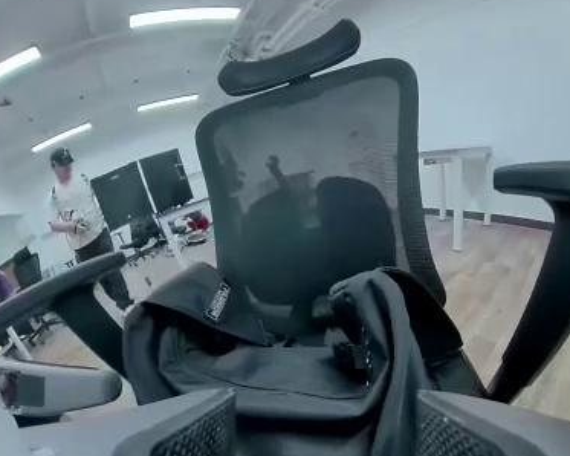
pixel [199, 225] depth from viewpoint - 5.07 m
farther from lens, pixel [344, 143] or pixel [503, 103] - pixel [503, 103]
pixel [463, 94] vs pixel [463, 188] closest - pixel [463, 94]
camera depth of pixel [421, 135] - 2.32 m
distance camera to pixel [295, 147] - 0.50 m
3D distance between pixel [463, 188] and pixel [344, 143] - 2.39 m
